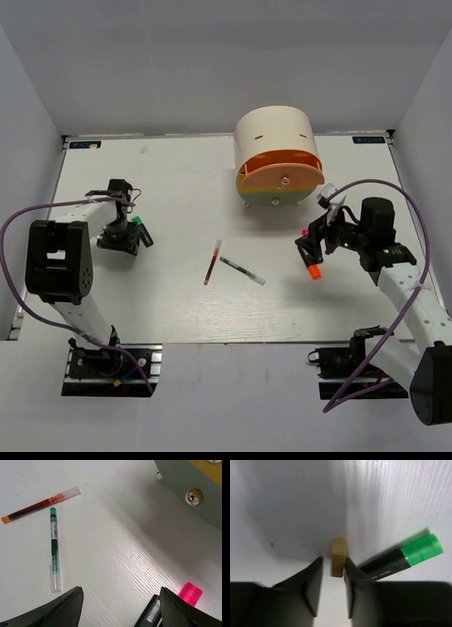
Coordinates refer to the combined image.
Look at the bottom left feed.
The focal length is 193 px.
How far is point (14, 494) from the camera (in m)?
0.342
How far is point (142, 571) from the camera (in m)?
0.293
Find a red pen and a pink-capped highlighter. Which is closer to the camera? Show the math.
Red pen: pixel (40, 504), depth ≈ 32.6 cm
Pink-capped highlighter: pixel (190, 594), depth ≈ 26.8 cm
Depths: 26.8 < 32.6
Closer to the camera: pink-capped highlighter
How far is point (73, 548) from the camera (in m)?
0.309
